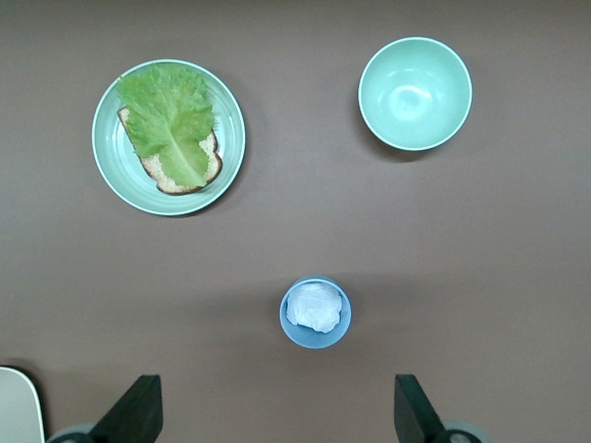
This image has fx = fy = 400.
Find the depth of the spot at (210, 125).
Roughly 52.2 cm
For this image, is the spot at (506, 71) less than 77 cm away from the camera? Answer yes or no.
Yes
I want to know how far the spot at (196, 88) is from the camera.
Roughly 50.8 cm
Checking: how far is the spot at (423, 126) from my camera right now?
Roughly 50.8 cm
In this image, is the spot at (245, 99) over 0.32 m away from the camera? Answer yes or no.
Yes
